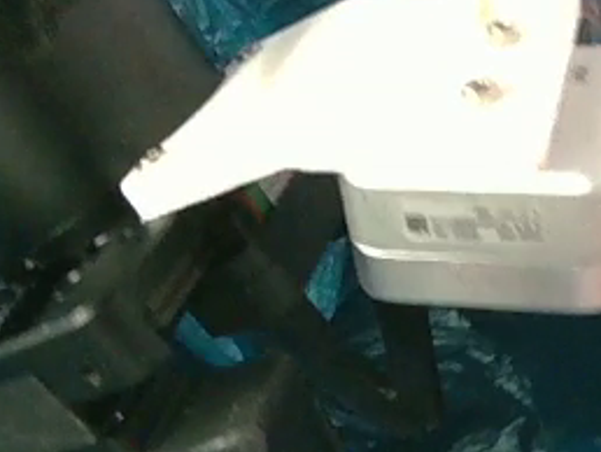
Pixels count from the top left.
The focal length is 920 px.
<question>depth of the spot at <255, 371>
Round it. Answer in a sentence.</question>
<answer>The camera depth at the spot at <255, 371> is 0.15 m.</answer>
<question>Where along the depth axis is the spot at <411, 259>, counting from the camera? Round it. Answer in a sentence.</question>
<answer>Looking through the camera, the spot at <411, 259> is about 0.14 m away.</answer>
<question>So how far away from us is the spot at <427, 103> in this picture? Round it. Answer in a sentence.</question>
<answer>The spot at <427, 103> has a depth from the camera of 0.13 m.</answer>
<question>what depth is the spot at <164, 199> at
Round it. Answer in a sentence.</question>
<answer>The spot at <164, 199> appears at a camera distance of 0.15 m.</answer>
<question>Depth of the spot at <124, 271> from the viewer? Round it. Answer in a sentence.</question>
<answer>In camera coordinates, the spot at <124, 271> has a depth of 0.14 m.</answer>
